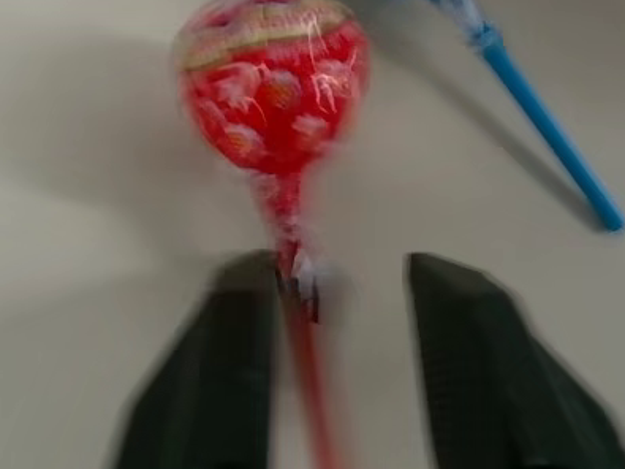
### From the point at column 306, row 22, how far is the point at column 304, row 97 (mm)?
11 millimeters

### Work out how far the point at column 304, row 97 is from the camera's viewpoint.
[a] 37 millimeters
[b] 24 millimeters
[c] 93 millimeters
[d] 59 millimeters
c

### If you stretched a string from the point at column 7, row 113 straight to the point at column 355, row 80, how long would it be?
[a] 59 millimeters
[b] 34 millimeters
a

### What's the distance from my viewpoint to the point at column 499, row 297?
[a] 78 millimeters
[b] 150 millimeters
a

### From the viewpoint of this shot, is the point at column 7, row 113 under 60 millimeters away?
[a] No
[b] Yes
a

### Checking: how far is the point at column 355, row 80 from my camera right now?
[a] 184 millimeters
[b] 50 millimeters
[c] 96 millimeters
c

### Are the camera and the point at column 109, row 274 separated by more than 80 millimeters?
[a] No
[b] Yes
b

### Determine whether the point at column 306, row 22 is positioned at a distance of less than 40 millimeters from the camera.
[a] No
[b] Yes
a

